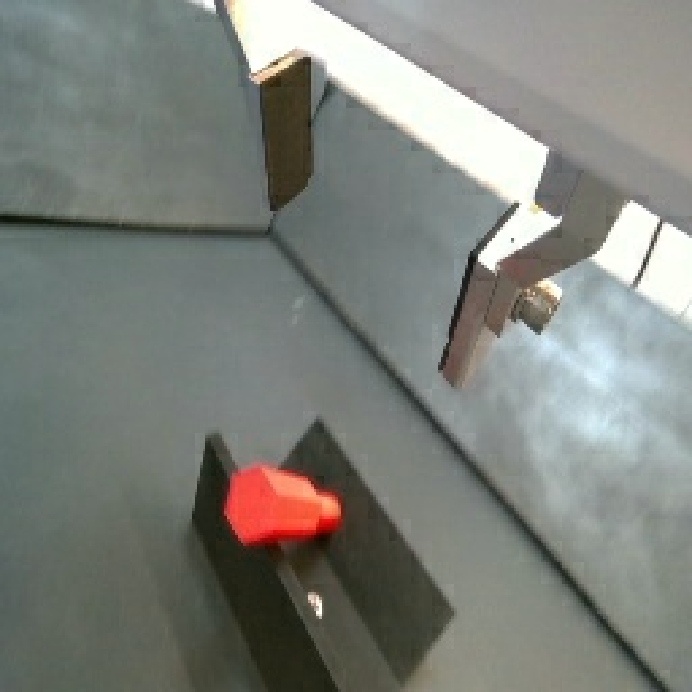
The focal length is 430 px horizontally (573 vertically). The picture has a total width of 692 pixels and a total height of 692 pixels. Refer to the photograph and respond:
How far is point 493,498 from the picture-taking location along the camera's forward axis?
1.170ft

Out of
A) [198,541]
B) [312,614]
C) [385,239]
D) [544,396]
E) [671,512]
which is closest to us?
[312,614]

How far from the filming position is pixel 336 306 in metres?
0.476

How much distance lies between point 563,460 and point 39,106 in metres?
0.508

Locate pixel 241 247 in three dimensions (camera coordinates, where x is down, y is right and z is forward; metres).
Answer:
(-0.090, -0.113, 0.498)

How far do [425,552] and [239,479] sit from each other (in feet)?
0.559

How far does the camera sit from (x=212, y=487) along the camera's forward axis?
0.218 metres

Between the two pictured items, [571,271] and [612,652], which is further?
[571,271]

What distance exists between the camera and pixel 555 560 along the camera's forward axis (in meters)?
0.332

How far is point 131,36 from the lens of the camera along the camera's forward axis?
43.1 cm

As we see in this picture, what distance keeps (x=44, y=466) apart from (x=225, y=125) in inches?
14.61

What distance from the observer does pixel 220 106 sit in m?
0.499

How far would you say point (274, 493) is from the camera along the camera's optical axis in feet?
0.530

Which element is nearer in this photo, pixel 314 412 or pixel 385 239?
pixel 314 412

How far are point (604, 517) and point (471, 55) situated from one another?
341mm

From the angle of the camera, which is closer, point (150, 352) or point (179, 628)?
point (179, 628)

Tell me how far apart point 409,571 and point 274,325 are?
0.763ft

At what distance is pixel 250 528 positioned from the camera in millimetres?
161

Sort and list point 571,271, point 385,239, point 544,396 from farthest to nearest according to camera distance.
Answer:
point 385,239 → point 571,271 → point 544,396

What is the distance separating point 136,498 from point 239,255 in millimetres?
284

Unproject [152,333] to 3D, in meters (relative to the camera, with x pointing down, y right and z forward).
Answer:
(-0.009, -0.147, 0.335)

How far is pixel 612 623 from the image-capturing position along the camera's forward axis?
300mm

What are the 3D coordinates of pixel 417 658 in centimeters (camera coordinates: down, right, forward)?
(11.8, 4.1, 21.4)
